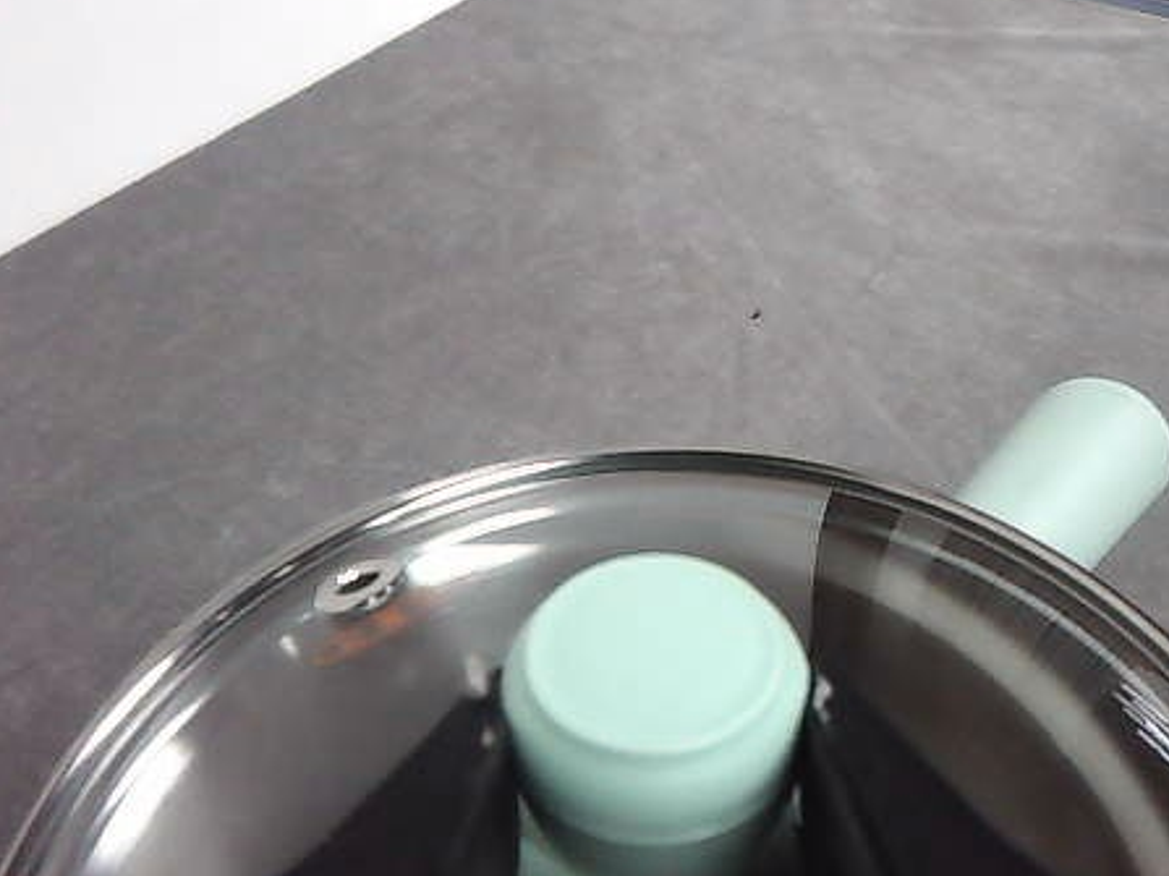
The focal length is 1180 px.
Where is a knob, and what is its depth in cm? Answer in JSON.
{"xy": [660, 699], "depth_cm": 11.1}
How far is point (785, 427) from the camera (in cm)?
42.0
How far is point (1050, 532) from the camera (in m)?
0.22
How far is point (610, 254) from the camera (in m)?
0.50
